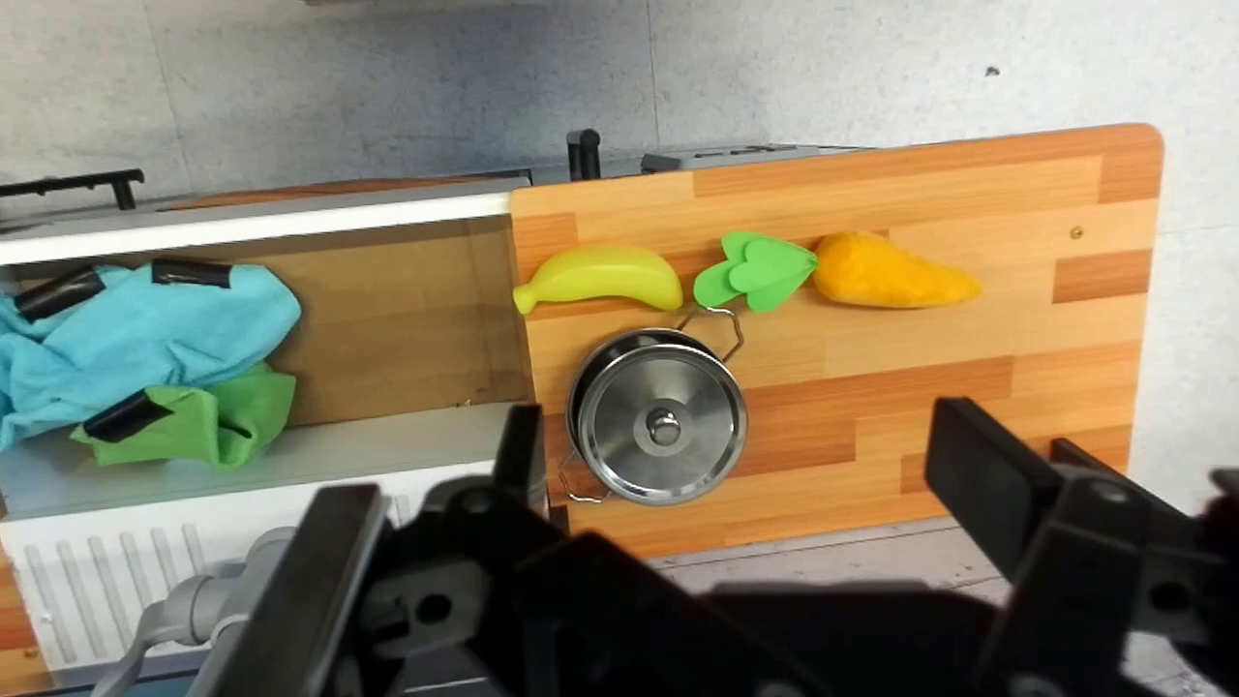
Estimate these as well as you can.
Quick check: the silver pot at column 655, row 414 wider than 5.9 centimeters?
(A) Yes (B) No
(A)
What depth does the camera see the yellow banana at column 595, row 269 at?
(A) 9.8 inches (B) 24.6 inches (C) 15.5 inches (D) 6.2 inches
(C)
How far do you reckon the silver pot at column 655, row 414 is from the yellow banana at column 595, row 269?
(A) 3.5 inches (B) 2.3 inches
(A)
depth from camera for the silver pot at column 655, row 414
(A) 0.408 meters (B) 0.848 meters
(A)
